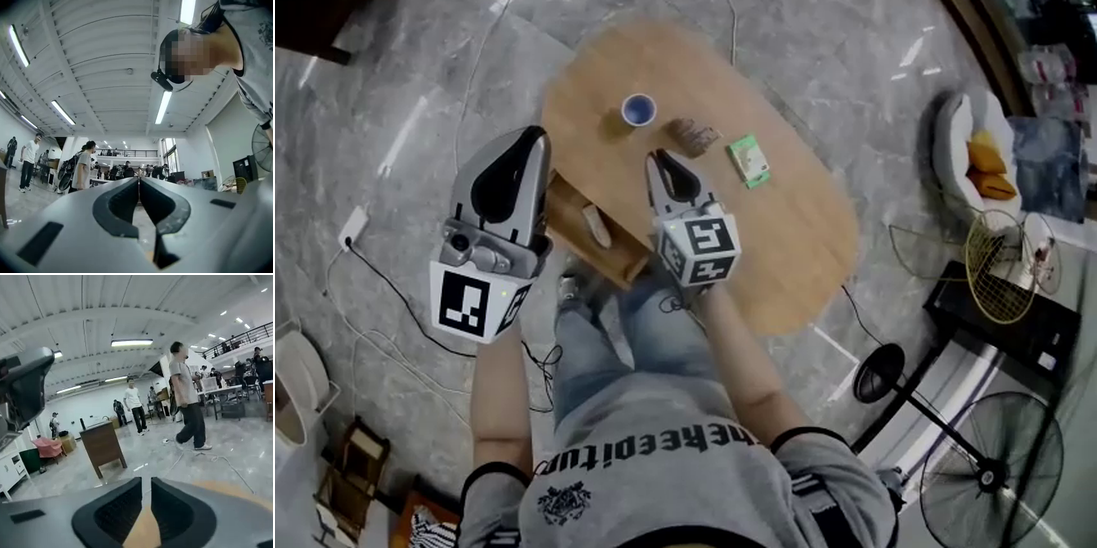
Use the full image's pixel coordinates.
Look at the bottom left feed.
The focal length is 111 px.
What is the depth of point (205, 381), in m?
3.29
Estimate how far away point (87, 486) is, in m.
1.34
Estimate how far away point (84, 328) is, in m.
1.80
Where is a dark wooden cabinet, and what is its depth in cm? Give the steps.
Location: (102, 445)
Edge pixels: (88, 455), (119, 443)
Size in the image = sqrt((119 - 88)**2 + (455 - 443)**2) = 33 px
Physical size ~ 46.4 cm
Depth = focal length * physical size / size in the image = 111 * 46.4 / 33 = 156.1 cm
